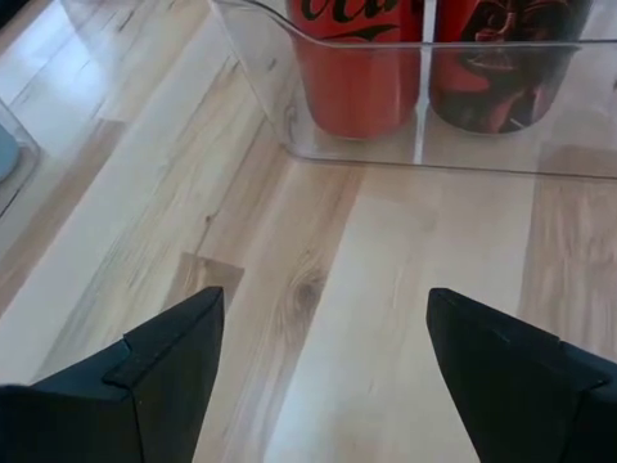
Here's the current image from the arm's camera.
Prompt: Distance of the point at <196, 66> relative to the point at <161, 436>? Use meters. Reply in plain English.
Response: Approximately 0.307 metres.

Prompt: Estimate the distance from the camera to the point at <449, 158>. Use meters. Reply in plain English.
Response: Roughly 0.230 metres.

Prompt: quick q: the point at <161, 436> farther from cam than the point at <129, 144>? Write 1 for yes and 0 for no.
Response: 0

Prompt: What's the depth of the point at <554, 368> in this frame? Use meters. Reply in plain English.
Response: The point at <554, 368> sits about 0.066 metres away.

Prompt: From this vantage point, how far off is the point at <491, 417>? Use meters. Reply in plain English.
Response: The depth is 0.080 metres.

